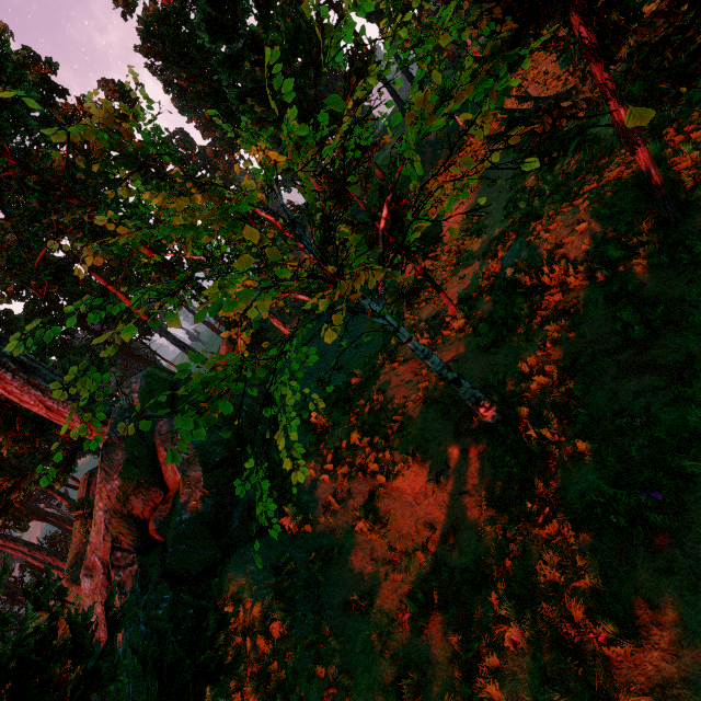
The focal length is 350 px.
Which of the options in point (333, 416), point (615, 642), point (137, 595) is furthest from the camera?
point (333, 416)

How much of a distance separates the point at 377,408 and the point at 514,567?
555 cm

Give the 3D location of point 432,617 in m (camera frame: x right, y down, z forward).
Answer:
(1.27, 4.15, 5.45)

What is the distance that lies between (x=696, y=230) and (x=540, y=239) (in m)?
3.11

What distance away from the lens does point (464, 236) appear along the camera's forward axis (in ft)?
54.9

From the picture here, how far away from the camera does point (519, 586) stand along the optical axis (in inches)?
177

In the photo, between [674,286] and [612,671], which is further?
[674,286]

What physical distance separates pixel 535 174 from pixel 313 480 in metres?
14.2

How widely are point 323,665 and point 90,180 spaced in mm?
21687

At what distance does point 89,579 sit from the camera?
8844mm

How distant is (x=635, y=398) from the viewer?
4555mm

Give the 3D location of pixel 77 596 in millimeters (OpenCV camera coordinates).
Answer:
(-19760, 17780, 25344)

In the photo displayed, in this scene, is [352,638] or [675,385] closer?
[675,385]

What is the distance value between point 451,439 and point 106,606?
6025 mm

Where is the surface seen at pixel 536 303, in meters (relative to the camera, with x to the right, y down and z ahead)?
(4.07, -1.02, 7.69)

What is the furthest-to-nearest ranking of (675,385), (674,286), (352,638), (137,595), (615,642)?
(137,595)
(352,638)
(674,286)
(675,385)
(615,642)

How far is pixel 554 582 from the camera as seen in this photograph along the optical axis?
421 centimetres

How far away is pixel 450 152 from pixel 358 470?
6.89 metres

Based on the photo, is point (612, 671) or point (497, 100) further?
point (497, 100)

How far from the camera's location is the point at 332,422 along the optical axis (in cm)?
1037

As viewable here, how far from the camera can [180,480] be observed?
8.92m

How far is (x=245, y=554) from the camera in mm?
7980

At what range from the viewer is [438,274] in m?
16.5
